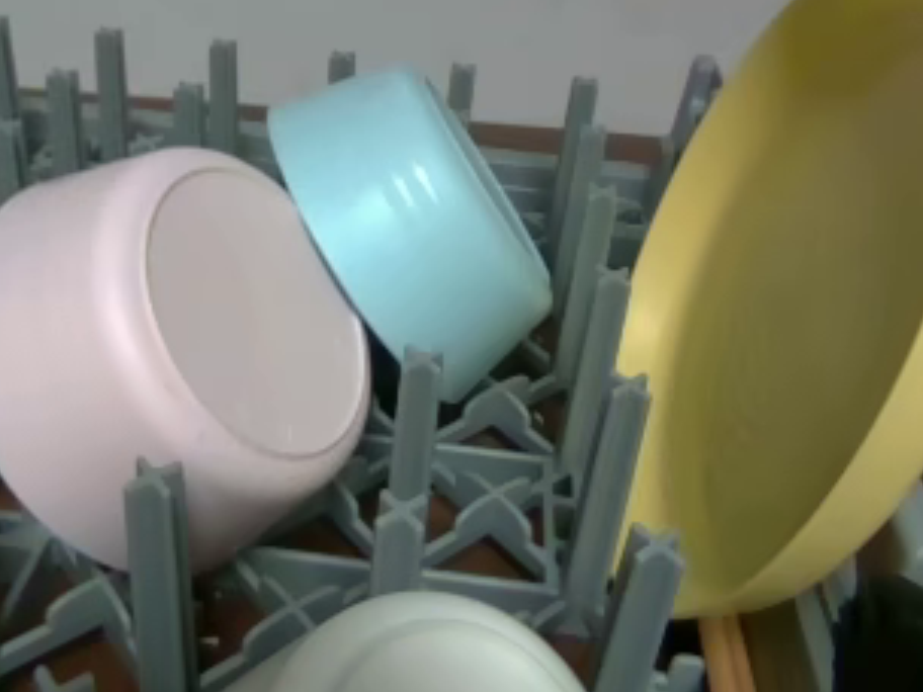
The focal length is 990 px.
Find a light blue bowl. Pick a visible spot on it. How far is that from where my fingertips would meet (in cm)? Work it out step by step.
Where the fingertips would meet: pixel (379, 617), depth: about 9.5 cm
Light blue bowl: pixel (420, 235), depth: about 28.3 cm
Ahead = object depth - fingertip depth = 28.3 - 9.5 = 18.8 cm
Right of the fingertips: about 1.0 cm
Down from the fingertips: about -4.3 cm
Distance = sqrt(ahead^2 + right^2 + down^2) = sqrt(18.8^2 + 1.0^2 + (-4.3)^2) = 19.3 cm
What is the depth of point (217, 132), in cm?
45.0
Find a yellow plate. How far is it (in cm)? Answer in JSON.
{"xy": [839, 223], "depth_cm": 26.5}
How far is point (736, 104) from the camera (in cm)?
33.2
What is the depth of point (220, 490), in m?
0.23
